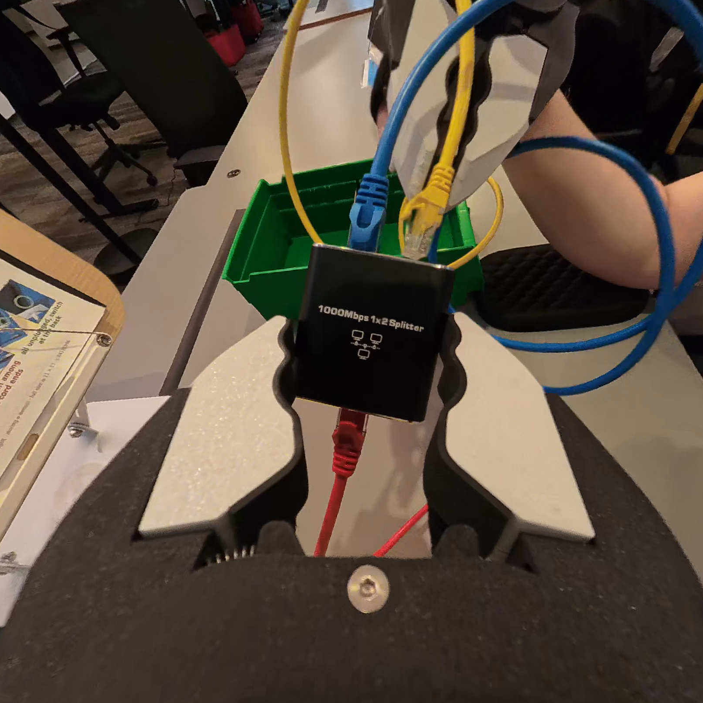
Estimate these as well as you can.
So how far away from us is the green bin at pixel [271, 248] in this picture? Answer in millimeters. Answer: Around 525 millimeters
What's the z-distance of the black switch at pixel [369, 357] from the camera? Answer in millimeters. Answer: Around 126 millimeters
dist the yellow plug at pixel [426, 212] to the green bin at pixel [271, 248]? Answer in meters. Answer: Around 0.421 meters
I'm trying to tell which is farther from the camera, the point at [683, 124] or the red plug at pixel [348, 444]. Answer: The point at [683, 124]
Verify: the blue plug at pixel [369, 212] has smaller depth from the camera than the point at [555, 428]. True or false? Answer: False
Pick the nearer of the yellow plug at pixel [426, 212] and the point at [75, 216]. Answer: The yellow plug at pixel [426, 212]
